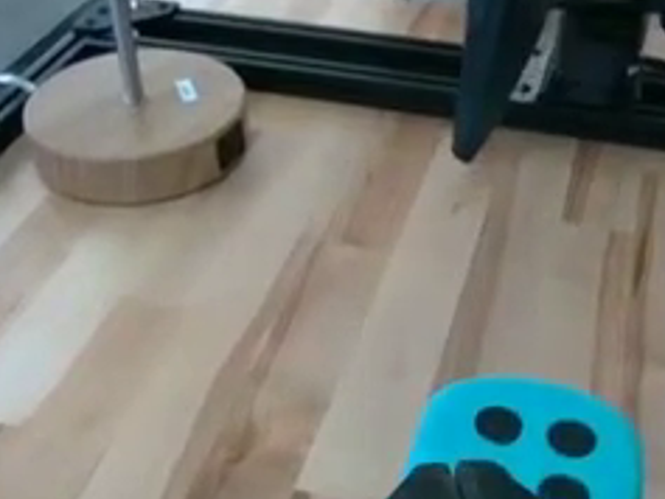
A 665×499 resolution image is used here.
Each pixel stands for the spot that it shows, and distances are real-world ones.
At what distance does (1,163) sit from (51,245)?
10.0 centimetres

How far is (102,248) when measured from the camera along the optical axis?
53.0 centimetres

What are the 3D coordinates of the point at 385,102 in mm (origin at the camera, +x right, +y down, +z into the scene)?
(38, -101, 642)

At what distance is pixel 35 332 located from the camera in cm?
47.5

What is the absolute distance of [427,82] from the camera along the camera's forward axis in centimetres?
64.0

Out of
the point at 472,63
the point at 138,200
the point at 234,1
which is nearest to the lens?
the point at 472,63

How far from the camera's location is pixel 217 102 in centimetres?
59.2

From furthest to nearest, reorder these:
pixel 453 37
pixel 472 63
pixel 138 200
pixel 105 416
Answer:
pixel 453 37
pixel 138 200
pixel 105 416
pixel 472 63

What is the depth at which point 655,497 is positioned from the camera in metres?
0.38

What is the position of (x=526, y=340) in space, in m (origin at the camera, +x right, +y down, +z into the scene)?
(0.099, 0.047, 0.460)

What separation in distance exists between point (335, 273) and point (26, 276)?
17.1 cm

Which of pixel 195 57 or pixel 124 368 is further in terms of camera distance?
pixel 195 57

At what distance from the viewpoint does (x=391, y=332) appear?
46.9 centimetres

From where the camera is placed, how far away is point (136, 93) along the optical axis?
590mm

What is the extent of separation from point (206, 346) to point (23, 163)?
0.712ft

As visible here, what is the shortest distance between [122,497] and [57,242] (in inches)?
7.59

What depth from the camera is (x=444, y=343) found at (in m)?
0.46

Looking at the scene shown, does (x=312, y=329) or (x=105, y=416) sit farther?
(x=312, y=329)

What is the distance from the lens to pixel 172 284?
0.50 m

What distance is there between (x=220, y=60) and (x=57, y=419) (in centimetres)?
32.8

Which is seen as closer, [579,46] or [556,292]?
[556,292]

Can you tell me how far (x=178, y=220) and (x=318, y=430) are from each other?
0.18 metres

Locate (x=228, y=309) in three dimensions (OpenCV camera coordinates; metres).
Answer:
(-0.055, 0.033, 0.486)
